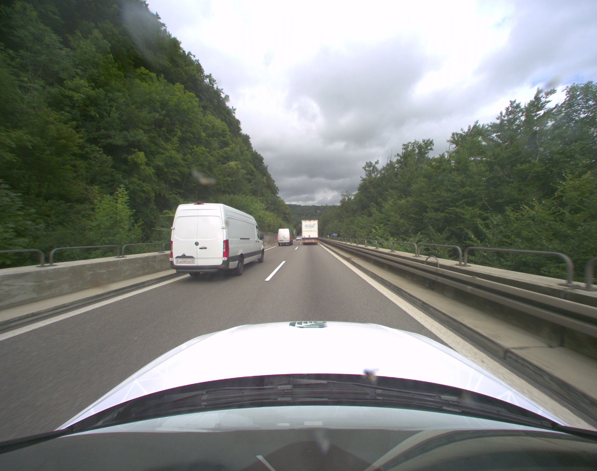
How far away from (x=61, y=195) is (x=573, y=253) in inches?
994

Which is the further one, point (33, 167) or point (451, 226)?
point (451, 226)

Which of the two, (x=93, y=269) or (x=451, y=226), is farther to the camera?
(x=451, y=226)

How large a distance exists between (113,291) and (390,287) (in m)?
7.47

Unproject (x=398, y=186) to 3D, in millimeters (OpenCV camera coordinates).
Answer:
(14684, -7061, 32904)

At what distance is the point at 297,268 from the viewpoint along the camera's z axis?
1057 cm

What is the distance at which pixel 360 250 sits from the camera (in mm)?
12957

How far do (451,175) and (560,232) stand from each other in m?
14.6

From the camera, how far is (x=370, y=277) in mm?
8058

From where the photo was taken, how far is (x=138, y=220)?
1189 cm

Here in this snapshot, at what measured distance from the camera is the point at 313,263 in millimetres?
12297

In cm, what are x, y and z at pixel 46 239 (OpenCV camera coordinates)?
(-1081, 16, 1015)

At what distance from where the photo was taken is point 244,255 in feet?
31.4

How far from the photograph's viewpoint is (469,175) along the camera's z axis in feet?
59.8

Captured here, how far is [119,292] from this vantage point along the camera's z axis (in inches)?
250

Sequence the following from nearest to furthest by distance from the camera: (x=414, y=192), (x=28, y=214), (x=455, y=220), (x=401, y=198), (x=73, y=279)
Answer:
(x=73, y=279), (x=28, y=214), (x=455, y=220), (x=414, y=192), (x=401, y=198)

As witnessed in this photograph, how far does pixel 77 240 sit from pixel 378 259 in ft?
48.9

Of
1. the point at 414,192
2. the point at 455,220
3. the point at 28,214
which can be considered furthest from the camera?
the point at 414,192

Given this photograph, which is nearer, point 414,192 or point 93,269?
point 93,269

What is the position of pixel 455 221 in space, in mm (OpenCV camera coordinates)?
(11872, -1011, 16912)

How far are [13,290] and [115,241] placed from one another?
7.17 m

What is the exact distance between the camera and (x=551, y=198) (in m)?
8.79

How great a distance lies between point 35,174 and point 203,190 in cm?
2432
